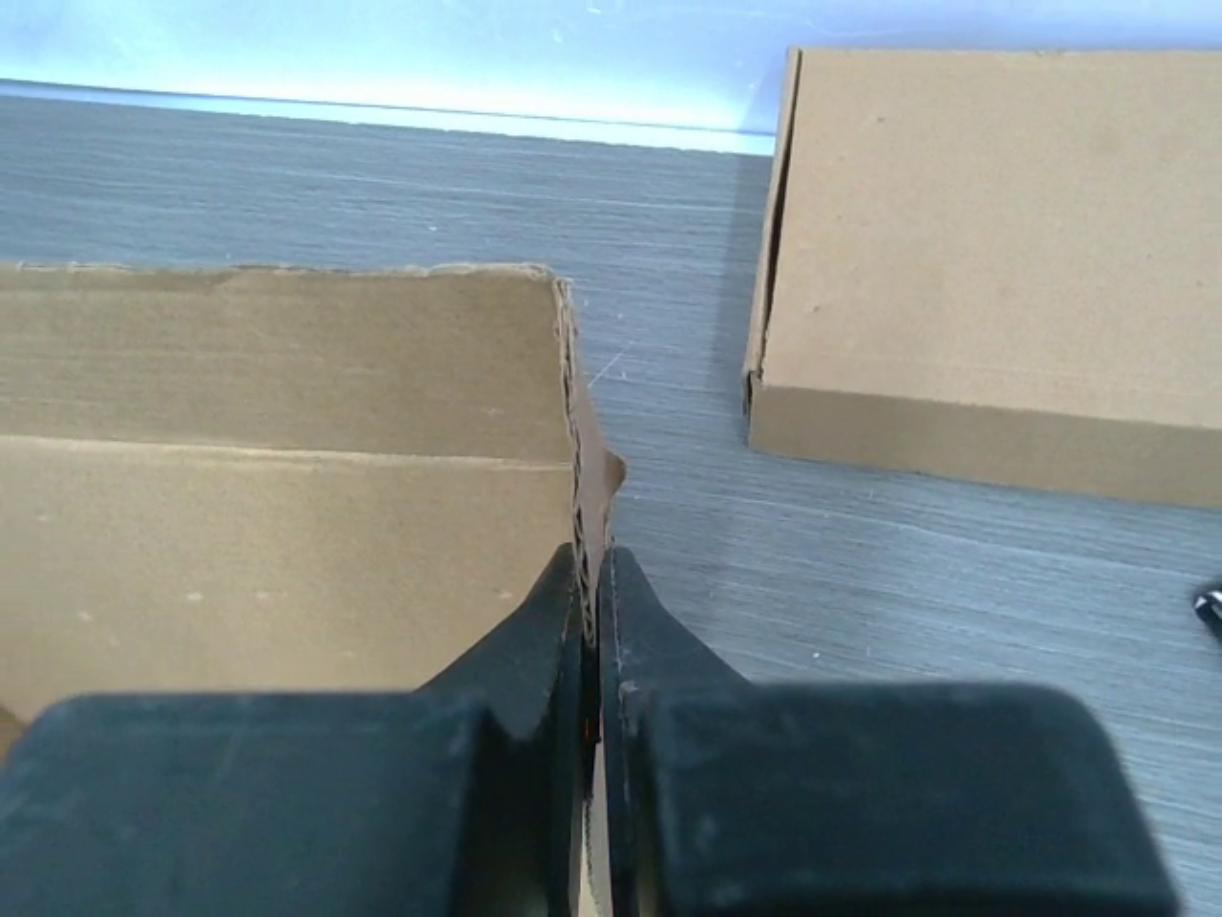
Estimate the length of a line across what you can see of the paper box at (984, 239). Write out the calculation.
Actual size ≈ 19.7 cm
Endpoints: (983, 481), (985, 55)
Size in the image = √((985 - 983)² + (481 - 55)²) = 426 px
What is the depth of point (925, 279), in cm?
31.8
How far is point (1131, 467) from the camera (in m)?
0.311
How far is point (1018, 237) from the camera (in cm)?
31.6
